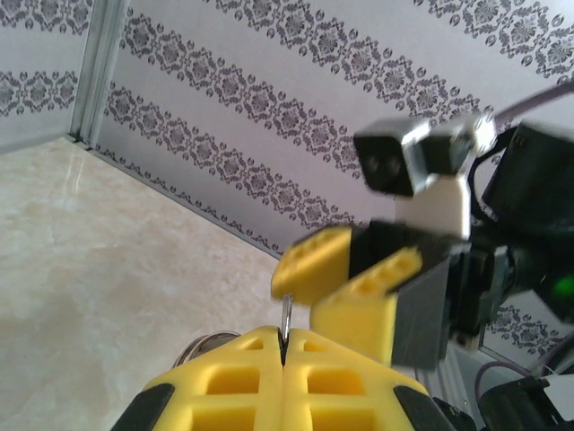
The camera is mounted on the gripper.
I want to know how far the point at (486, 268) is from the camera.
17.8 cm
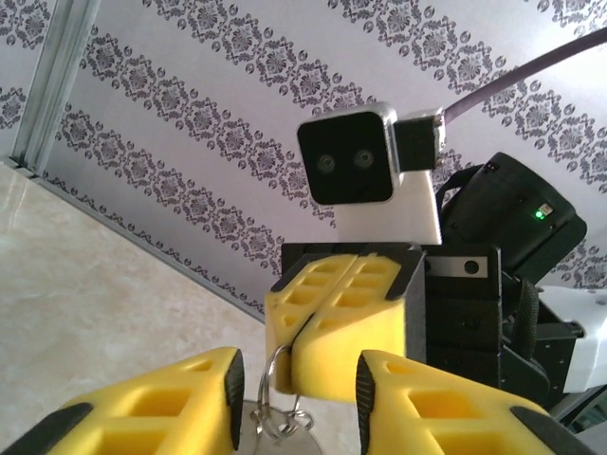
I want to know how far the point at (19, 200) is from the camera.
51.8 cm
